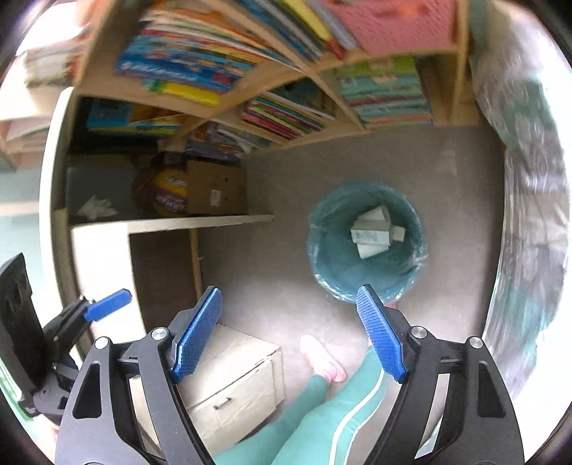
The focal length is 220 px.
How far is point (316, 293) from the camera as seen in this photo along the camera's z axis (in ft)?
2.559

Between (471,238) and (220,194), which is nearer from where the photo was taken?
(471,238)

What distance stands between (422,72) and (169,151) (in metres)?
0.920

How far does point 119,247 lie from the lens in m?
0.328

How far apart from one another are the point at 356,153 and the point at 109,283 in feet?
2.476

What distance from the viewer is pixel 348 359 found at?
721 millimetres

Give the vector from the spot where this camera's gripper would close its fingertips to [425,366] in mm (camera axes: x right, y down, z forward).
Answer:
(43, 7, -78)

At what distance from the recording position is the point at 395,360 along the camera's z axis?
6.2 cm

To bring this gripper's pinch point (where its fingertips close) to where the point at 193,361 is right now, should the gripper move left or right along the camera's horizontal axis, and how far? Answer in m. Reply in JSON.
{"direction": "left", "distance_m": 0.041}

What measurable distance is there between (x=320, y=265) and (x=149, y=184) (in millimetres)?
636

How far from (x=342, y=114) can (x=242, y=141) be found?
37.0 centimetres

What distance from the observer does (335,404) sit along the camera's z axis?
0.312 m

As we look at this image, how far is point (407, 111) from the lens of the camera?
18.39 inches

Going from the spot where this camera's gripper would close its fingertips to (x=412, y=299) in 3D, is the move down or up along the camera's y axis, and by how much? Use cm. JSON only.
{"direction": "down", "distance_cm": 17.4}

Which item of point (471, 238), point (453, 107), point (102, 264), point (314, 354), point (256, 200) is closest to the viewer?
point (102, 264)

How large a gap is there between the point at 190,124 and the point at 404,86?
572mm

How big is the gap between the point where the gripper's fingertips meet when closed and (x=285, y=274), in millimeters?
733

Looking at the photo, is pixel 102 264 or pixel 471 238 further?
pixel 471 238

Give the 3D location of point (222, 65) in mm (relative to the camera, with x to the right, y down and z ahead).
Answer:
(-146, -366, 358)

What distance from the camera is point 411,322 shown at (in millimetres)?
593

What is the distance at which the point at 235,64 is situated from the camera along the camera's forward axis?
363 mm

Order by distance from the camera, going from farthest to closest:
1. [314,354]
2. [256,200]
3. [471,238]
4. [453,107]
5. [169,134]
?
[256,200], [314,354], [169,134], [471,238], [453,107]

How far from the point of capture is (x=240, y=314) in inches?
40.14

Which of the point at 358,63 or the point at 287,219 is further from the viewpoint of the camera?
the point at 287,219

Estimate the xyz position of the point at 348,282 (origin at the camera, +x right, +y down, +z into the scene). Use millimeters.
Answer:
(140, 115, 495)

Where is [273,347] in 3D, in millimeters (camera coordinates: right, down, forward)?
(-71, 511, 889)

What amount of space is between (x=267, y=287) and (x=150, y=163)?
0.678 meters
